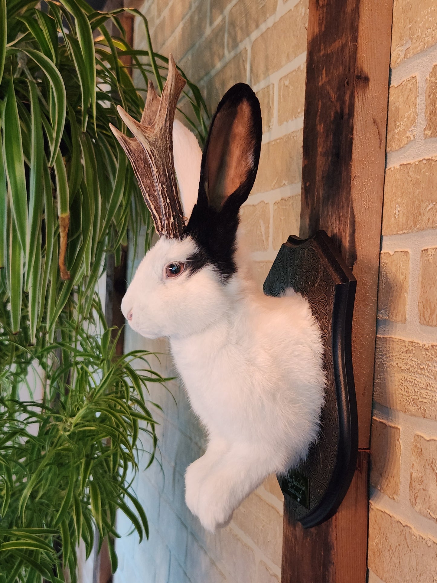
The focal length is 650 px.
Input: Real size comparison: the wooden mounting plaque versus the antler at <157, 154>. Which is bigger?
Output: That's the wooden mounting plaque.
